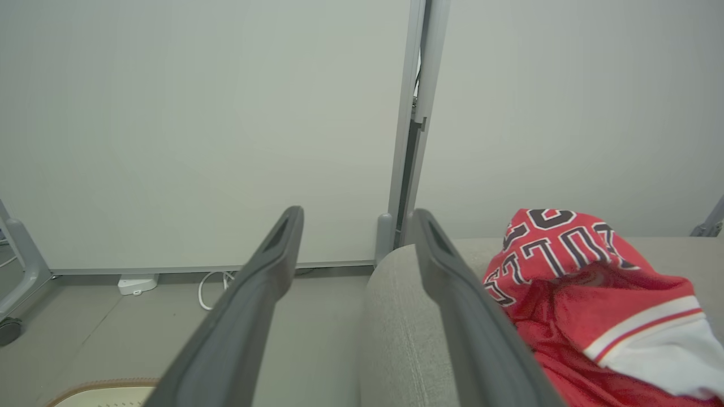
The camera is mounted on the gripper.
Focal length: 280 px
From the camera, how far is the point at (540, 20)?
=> about 55.1 cm
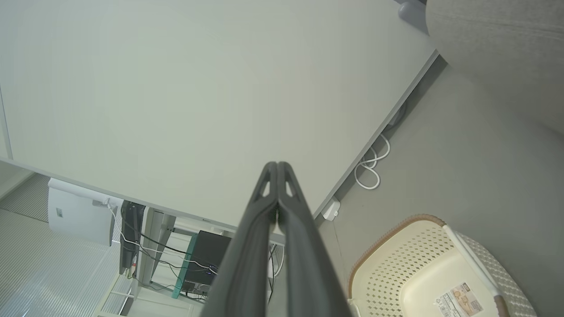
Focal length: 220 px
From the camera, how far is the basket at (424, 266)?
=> about 49.4 cm
